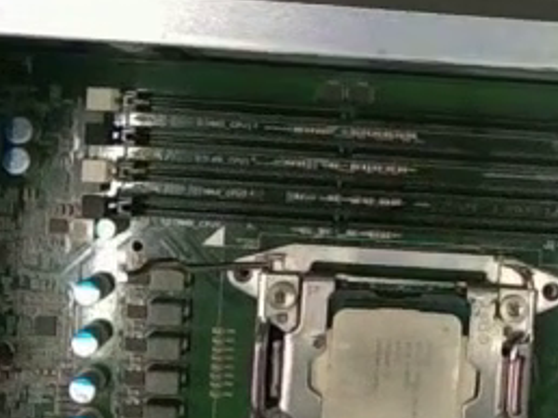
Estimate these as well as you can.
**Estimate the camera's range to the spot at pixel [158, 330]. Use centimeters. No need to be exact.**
About 27 centimeters.

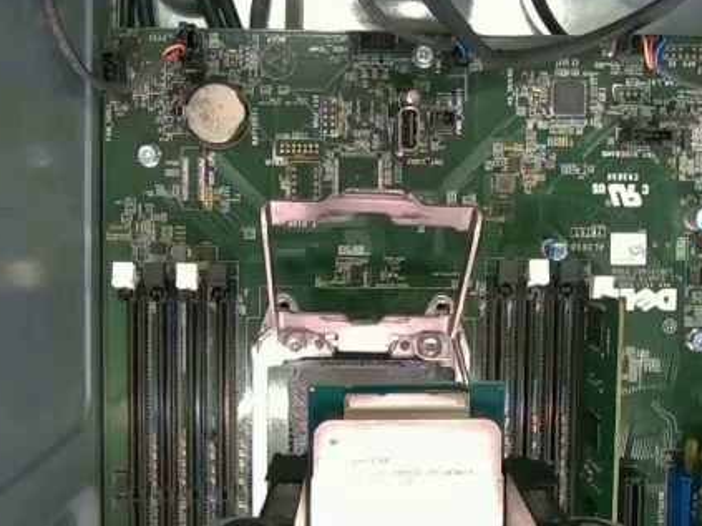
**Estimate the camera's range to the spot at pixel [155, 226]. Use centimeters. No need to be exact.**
About 23 centimeters.

